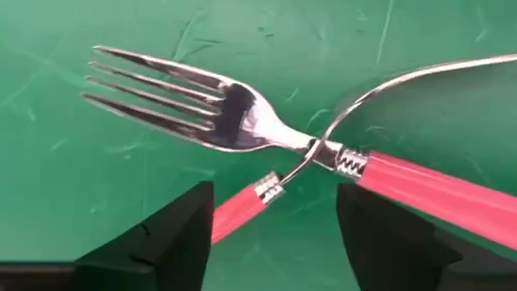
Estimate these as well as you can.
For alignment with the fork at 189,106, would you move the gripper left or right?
Should be left.
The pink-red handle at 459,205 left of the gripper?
nope
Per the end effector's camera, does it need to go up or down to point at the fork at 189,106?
It's up.
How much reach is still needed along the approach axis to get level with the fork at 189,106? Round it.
About 4 cm.
